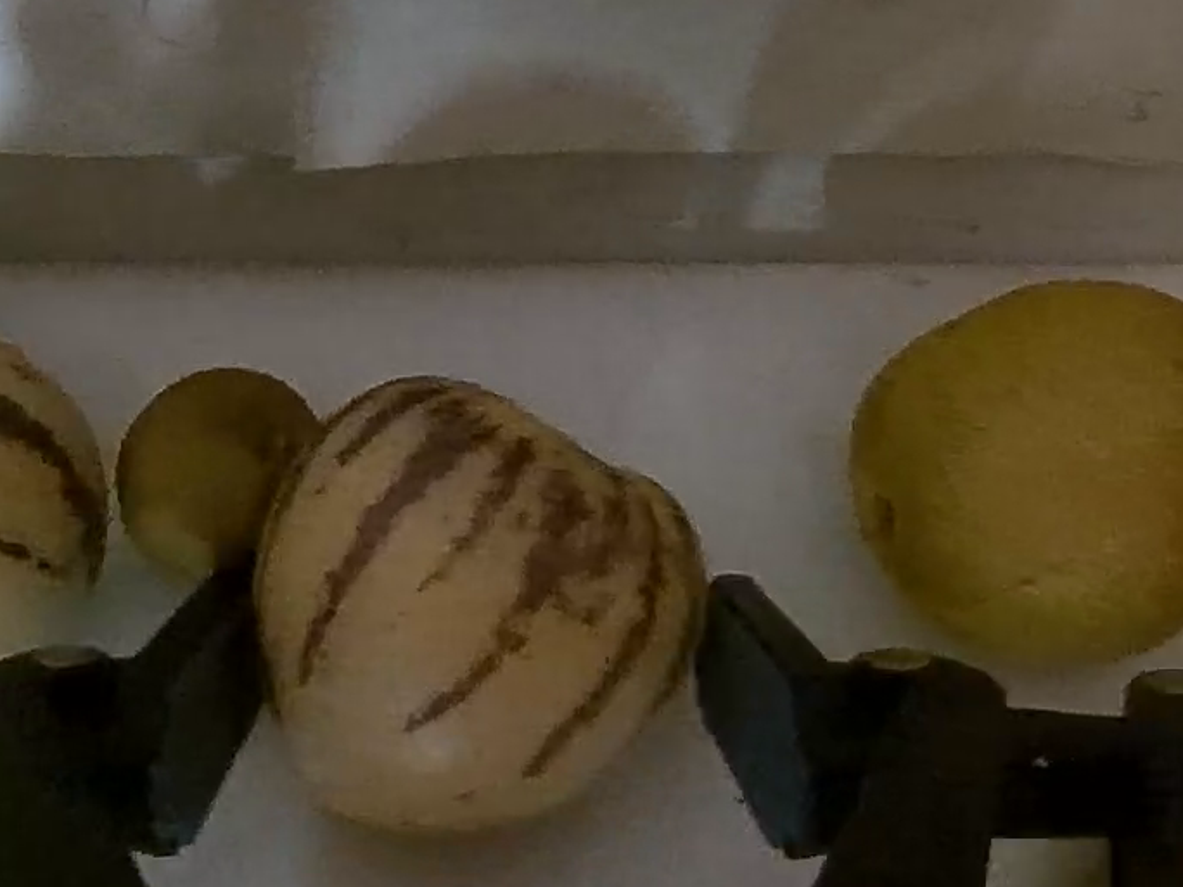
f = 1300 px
**Question:** Sorting the paler striped melon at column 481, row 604 and the small brownish-green fruit at column 211, row 448 by pixel row counted from the top, smallest first, which ends up first in the list: the paler striped melon or the small brownish-green fruit at column 211, row 448?
**Answer:** the small brownish-green fruit

**Question:** If the small brownish-green fruit at column 211, row 448 is dragged toward the paler striped melon, which side of the small brownish-green fruit at column 211, row 448 trails, left or right?
**Answer:** left

**Question:** Pushing the small brownish-green fruit at column 211, row 448 away from the paler striped melon: left or right, camera view?
**Answer:** left

